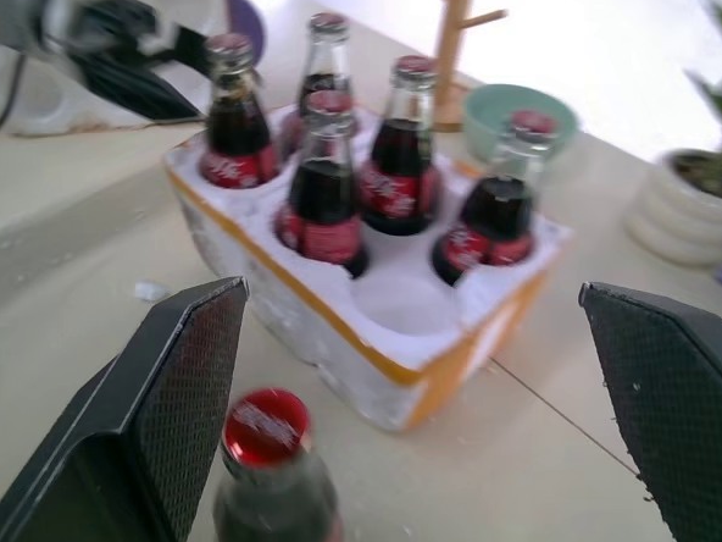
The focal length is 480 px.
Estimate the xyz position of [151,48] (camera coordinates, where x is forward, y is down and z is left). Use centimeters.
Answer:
(32.3, -15.3, 14.4)

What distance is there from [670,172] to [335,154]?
349 millimetres

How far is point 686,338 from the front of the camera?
71 mm

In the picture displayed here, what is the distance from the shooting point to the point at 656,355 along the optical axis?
0.077 meters

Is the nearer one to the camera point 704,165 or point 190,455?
point 190,455

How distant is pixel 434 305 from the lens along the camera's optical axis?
30.1 cm

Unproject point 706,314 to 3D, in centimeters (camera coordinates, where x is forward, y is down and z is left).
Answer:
(7.5, 0.7, -5.3)

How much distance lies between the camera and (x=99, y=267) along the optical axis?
0.393 metres

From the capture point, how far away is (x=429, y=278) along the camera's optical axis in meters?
0.327

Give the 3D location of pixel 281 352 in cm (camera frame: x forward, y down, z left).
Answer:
(35.5, 6.0, 5.9)

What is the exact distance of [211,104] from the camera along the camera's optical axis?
1.038ft

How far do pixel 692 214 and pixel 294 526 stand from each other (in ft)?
1.455

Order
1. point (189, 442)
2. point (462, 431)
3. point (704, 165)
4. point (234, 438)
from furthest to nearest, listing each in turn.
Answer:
point (704, 165)
point (462, 431)
point (234, 438)
point (189, 442)

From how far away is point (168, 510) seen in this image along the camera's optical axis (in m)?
0.064

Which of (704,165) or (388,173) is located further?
(704,165)

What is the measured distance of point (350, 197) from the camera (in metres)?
0.288

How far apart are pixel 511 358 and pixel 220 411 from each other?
31.9cm

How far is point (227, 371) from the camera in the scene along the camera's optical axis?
0.299 feet

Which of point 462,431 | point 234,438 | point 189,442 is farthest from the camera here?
point 462,431

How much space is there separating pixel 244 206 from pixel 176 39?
0.449 feet

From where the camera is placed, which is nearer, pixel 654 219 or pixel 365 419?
pixel 365 419

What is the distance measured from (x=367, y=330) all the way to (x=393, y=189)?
122 millimetres

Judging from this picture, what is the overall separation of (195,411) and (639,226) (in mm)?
500
